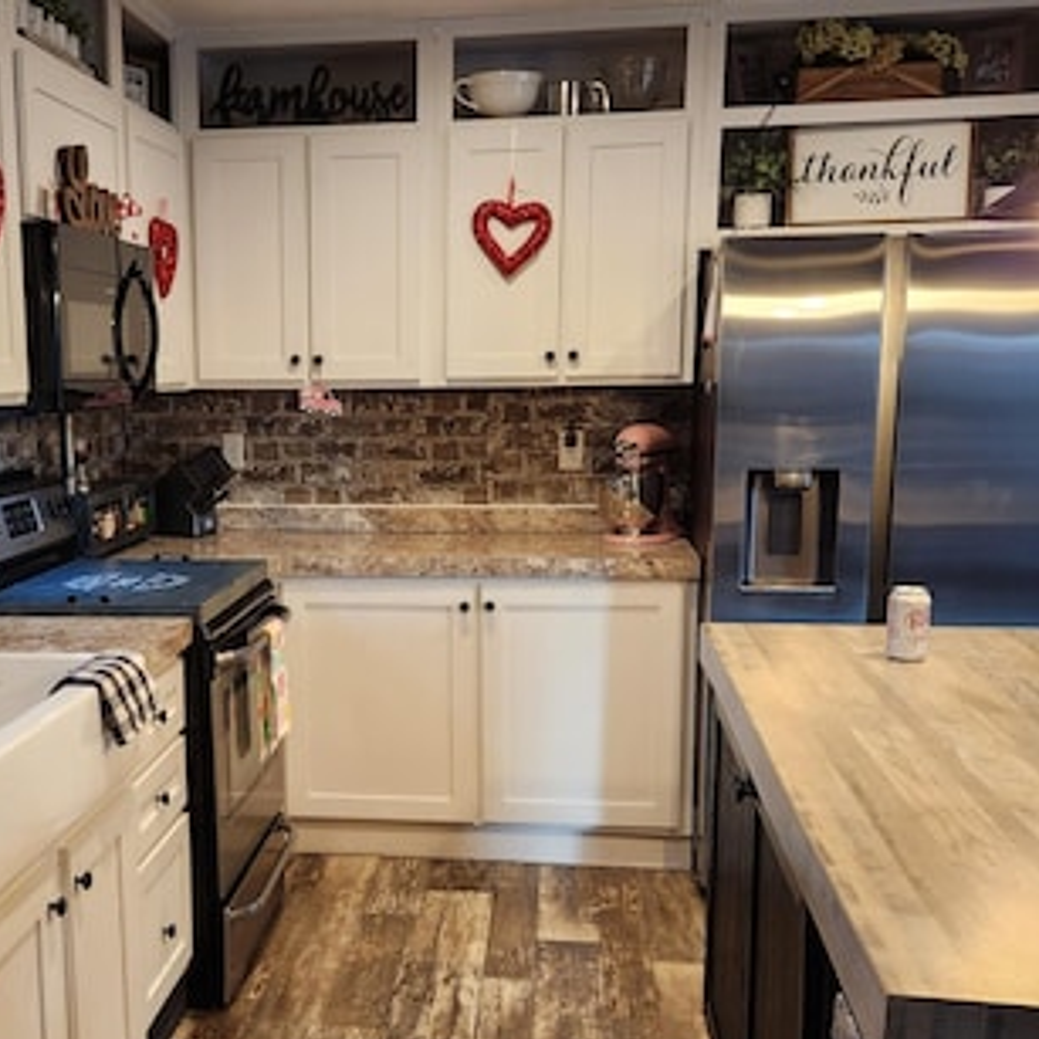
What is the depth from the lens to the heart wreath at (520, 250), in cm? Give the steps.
Opposite edges: (470, 230), (554, 230)
Real size across the view ~ 24.5 cm
Size in the image = 554 - 470 = 84 px
Focal length ~ 1370 px
Distance from the camera = focal length * real size / size in the image = 1370 * 24.5 / 84 = 399.6 cm
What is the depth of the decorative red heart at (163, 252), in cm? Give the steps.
Opposite edges: (163, 217), (163, 298)
Real size across the view ~ 23.1 cm
Size in the image = 298 - 217 = 81 px
Distance from the camera = focal length * real size / size in the image = 1370 * 23.1 / 81 = 390.7 cm
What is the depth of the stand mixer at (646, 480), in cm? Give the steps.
Opposite edges: (643, 421), (639, 538)
Real size across the view ~ 35.3 cm
Size in the image = sqrt((643 - 639)**2 + (538 - 421)**2) = 117 px
Distance from the camera = focal length * real size / size in the image = 1370 * 35.3 / 117 = 413.3 cm
